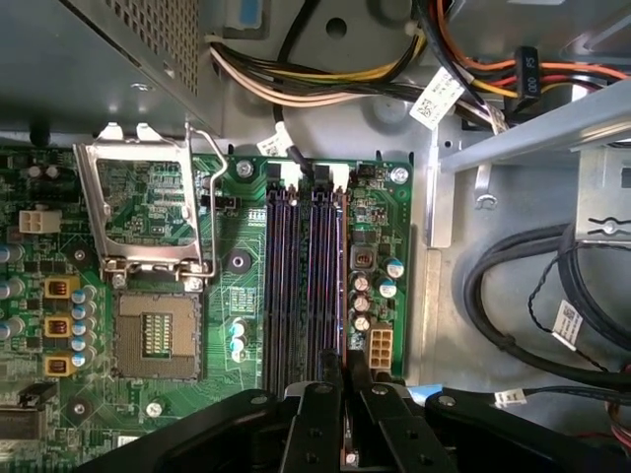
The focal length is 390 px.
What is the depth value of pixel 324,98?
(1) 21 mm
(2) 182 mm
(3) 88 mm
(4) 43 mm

(2) 182 mm

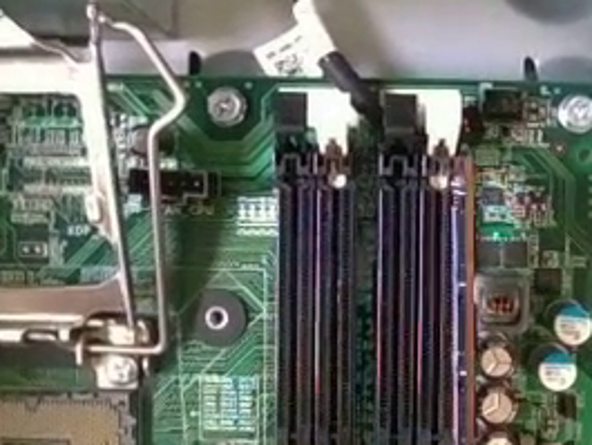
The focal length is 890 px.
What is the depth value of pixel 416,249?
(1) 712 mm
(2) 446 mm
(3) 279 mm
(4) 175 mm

(4) 175 mm

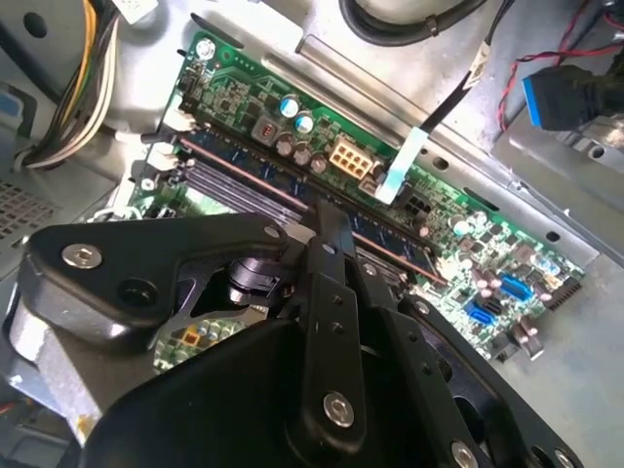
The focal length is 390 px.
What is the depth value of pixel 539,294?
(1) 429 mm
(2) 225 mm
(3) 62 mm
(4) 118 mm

(2) 225 mm

